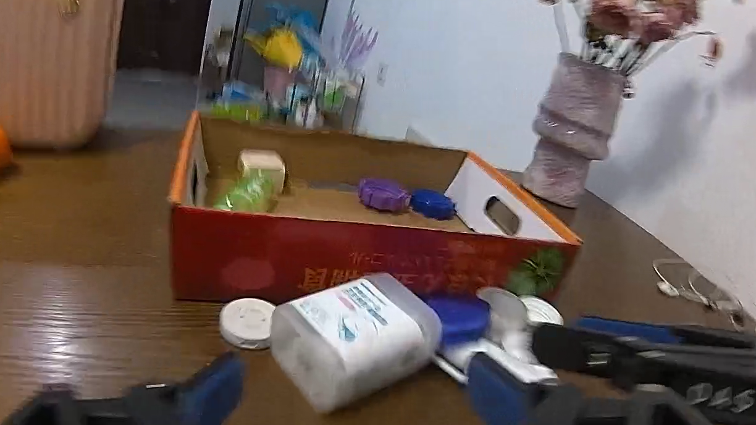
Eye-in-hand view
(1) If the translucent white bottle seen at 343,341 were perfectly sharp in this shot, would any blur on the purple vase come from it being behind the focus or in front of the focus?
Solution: behind the focus
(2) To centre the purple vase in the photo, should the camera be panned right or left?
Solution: right
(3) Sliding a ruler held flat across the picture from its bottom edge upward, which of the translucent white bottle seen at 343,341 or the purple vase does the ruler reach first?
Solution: the translucent white bottle
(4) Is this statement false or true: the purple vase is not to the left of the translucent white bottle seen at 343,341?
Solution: true
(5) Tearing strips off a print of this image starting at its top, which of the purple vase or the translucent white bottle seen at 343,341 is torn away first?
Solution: the purple vase
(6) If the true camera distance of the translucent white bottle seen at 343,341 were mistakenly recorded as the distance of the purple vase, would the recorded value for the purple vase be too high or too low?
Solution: too low
